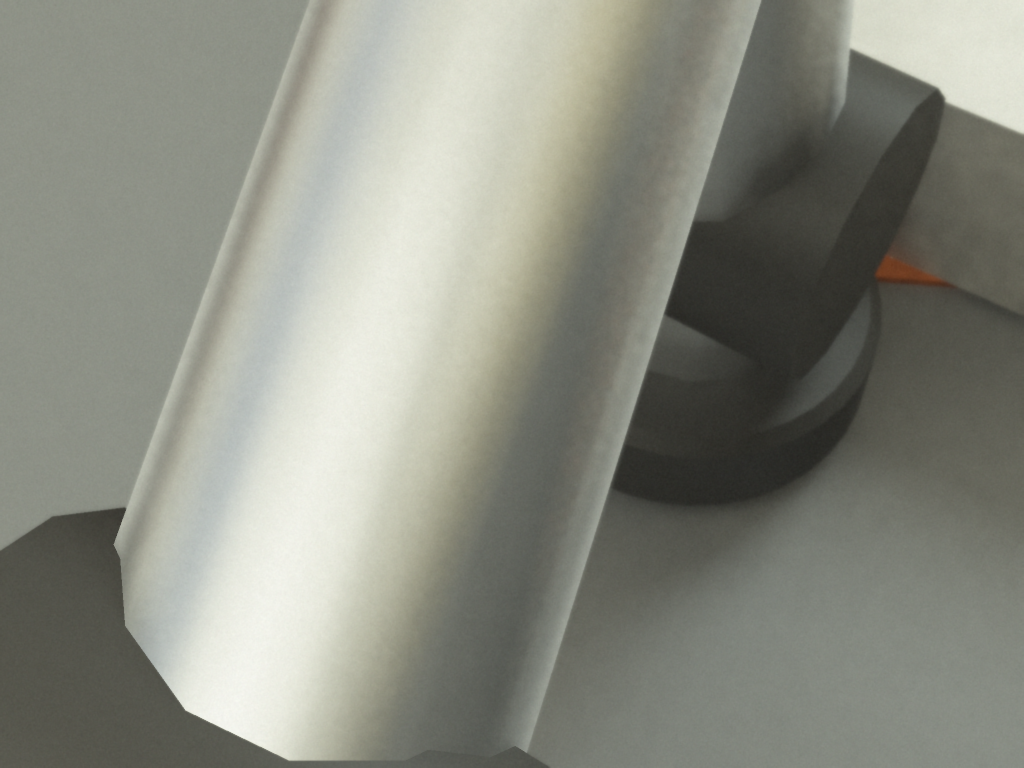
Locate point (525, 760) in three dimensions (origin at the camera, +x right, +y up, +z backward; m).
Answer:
(0.002, -0.051, -0.244)

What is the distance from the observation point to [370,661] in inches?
9.01

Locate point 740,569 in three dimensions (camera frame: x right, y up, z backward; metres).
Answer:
(0.066, -0.054, -0.525)

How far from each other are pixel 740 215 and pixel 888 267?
0.154 metres

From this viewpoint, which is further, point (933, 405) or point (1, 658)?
point (933, 405)

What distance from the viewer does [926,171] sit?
1.791 feet

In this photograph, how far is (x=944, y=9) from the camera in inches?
25.19

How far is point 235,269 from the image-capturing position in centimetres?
25.0

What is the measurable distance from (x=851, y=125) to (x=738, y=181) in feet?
0.113

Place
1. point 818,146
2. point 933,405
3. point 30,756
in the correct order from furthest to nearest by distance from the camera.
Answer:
point 933,405 > point 818,146 > point 30,756

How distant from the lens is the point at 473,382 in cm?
23.6

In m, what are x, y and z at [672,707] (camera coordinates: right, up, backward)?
(0.044, -0.089, -0.502)

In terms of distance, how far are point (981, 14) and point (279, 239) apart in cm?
45.4

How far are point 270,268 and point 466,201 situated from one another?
1.11 inches

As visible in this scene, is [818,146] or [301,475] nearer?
[301,475]

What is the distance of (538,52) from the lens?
9.54 inches

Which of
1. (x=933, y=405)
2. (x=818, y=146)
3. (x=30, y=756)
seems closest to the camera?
(x=30, y=756)

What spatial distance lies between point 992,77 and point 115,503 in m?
0.326

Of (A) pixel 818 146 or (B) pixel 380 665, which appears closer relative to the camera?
(B) pixel 380 665

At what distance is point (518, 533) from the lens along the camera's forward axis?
0.240 meters

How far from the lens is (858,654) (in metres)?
0.511

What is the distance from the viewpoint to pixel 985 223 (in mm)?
550

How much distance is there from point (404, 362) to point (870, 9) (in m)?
0.448
